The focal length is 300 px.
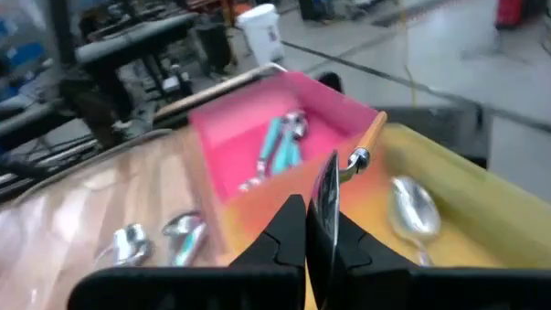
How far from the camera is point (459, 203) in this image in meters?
0.246

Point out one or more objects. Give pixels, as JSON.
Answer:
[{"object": "orange-handled spoon", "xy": [358, 151]}]

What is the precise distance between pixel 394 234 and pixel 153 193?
363 millimetres

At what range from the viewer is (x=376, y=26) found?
3825 millimetres

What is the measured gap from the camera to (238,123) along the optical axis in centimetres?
51.1

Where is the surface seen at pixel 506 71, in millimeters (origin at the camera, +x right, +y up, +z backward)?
(1737, 625, -2193)

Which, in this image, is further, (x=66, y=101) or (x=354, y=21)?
(x=354, y=21)

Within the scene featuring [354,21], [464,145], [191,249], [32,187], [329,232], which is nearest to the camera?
[329,232]

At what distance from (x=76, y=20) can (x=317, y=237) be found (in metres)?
0.647

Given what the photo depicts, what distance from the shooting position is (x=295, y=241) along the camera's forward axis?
0.229ft

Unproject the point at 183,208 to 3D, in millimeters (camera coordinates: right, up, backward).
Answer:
(-130, -75, -415)

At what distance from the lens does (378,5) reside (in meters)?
4.239

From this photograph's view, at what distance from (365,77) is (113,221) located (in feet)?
9.028

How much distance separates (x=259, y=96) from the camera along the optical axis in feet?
1.684

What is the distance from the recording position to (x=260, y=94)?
1.682 feet

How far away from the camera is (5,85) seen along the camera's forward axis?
0.417m

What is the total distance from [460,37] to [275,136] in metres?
3.376

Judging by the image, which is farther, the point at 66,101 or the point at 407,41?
the point at 407,41
